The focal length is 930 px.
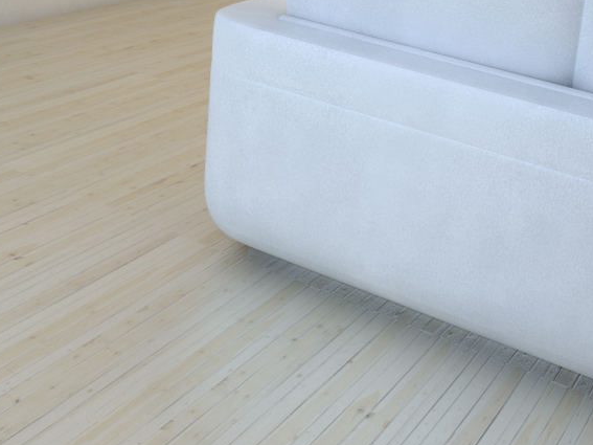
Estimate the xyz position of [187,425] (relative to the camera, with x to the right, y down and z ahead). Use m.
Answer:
(-0.19, 0.36, 1.64)

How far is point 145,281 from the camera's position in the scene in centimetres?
207

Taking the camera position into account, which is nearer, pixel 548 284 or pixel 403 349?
pixel 548 284

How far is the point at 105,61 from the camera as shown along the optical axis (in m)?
3.46

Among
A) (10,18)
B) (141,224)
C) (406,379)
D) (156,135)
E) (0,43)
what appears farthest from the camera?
(10,18)

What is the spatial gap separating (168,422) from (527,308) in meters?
0.71

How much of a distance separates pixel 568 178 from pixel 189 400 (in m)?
0.79

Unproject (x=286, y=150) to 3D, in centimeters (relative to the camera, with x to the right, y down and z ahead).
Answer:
(-2, -15, 196)

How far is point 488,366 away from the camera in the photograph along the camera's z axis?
1890 millimetres

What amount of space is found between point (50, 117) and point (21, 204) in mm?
621

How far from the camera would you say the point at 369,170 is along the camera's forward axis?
186cm

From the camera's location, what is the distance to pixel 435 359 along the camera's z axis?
1.90m

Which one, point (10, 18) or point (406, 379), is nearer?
point (406, 379)

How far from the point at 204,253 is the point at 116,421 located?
64 centimetres

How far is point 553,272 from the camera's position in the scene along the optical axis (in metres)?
1.72

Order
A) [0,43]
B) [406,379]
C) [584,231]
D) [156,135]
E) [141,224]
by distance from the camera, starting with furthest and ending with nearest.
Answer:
[0,43], [156,135], [141,224], [406,379], [584,231]

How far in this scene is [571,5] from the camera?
164cm

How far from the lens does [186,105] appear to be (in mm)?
3122

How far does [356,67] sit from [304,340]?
57cm

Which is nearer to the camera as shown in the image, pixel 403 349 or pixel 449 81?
pixel 449 81

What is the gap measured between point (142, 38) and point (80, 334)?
2163 millimetres

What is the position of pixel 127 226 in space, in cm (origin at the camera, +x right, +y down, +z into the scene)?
(-41, 1, 229)

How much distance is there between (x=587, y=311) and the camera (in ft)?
5.62
